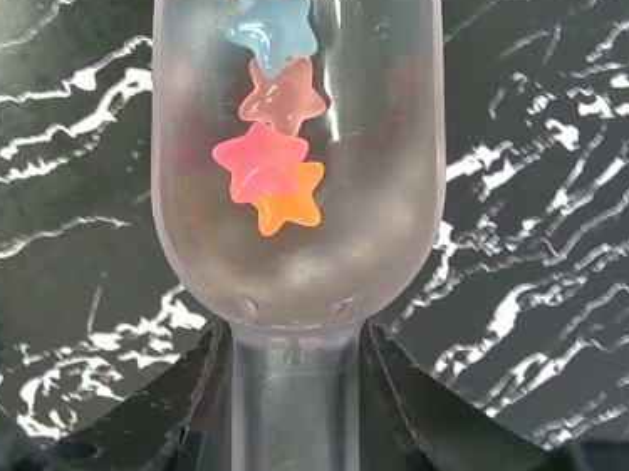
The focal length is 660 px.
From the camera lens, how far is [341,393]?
0.12 meters

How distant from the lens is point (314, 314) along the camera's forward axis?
0.12 metres

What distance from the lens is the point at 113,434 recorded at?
0.08 m

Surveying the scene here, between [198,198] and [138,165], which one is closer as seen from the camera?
[198,198]

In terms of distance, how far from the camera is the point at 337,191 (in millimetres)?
120

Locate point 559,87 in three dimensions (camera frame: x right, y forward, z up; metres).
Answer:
(0.112, 0.301, 0.068)

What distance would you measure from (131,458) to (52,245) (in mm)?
204

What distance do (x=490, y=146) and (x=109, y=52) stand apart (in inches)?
6.73

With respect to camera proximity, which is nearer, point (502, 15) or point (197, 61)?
point (197, 61)

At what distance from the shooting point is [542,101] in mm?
301

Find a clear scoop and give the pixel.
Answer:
[299,230]

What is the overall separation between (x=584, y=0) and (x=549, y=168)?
3.08 inches

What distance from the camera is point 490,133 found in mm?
299

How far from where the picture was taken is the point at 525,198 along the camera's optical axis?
1.064 ft

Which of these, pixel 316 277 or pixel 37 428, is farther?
pixel 37 428

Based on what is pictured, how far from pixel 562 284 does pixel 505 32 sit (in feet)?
0.50

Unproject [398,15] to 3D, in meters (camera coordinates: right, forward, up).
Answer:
(0.016, 0.123, 0.041)

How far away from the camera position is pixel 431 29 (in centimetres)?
12.7
